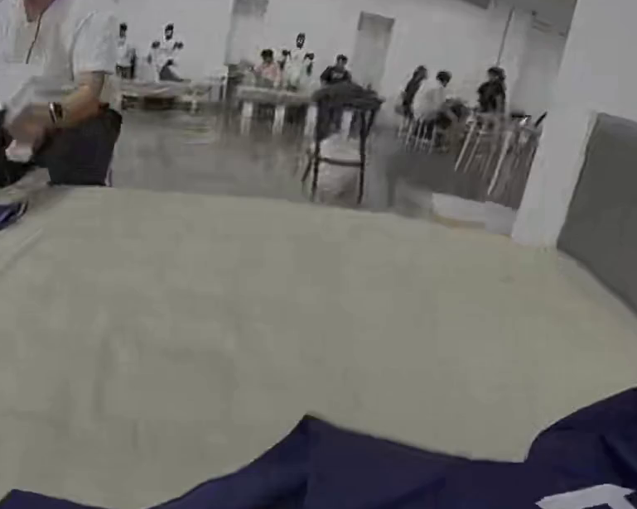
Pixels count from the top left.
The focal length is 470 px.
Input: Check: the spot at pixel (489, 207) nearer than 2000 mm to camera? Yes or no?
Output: No.
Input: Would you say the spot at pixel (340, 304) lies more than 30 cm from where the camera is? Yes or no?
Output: Yes.
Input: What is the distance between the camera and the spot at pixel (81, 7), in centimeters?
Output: 115.1 cm, roughly.
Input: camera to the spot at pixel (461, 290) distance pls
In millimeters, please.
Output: About 737 mm.
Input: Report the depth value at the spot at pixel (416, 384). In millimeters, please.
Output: Roughly 477 mm from the viewpoint.
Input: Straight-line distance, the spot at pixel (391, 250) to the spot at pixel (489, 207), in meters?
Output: About 3.154 m.
